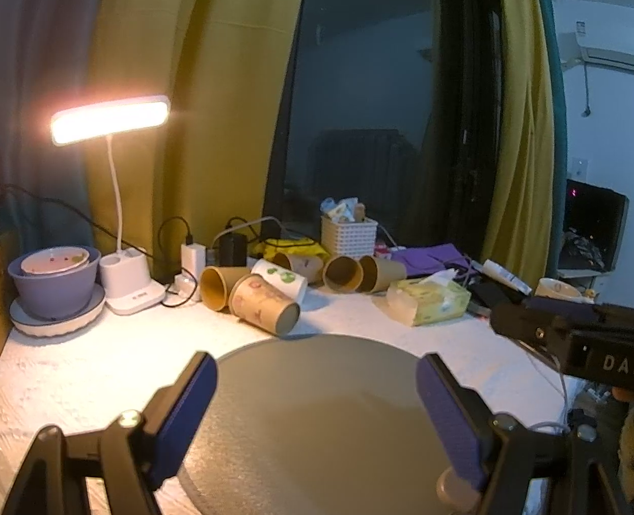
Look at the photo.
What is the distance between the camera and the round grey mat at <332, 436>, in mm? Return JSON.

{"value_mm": 250}

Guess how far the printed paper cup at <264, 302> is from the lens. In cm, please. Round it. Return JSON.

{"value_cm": 41}

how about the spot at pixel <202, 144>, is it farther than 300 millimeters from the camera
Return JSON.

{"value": true}

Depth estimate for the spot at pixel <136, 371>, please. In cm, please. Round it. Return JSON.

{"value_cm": 30}

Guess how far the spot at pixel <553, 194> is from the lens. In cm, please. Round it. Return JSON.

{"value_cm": 95}

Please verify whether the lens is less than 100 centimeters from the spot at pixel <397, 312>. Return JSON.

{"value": true}

